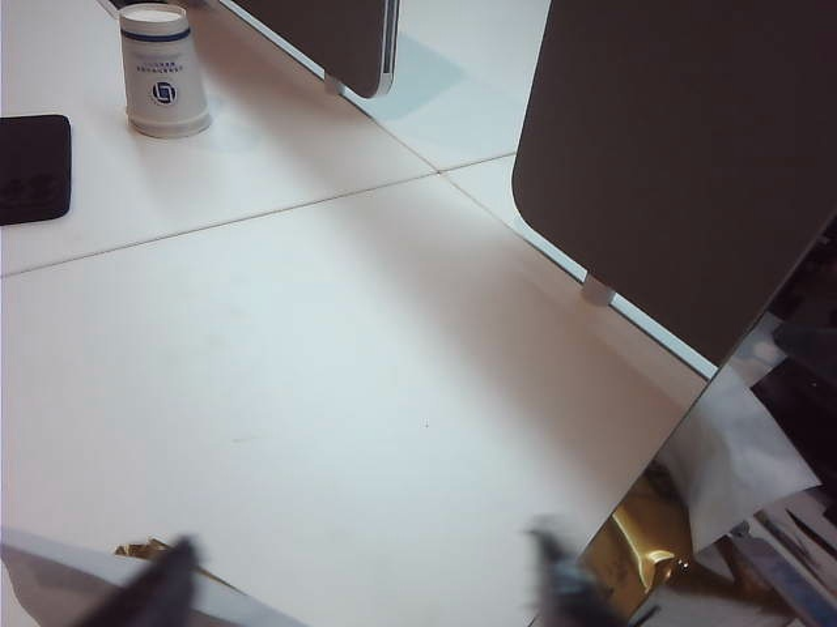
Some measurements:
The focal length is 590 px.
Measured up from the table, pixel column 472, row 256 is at 0 mm.
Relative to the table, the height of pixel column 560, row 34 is 156 mm.
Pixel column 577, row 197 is 69 mm above the table.
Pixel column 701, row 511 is 105 mm above the table.
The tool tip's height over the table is 171 mm.
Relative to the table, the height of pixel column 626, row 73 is 153 mm.
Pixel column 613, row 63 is 154 mm above the table.
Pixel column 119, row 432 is 0 mm above the table.
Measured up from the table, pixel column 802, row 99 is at 176 mm.
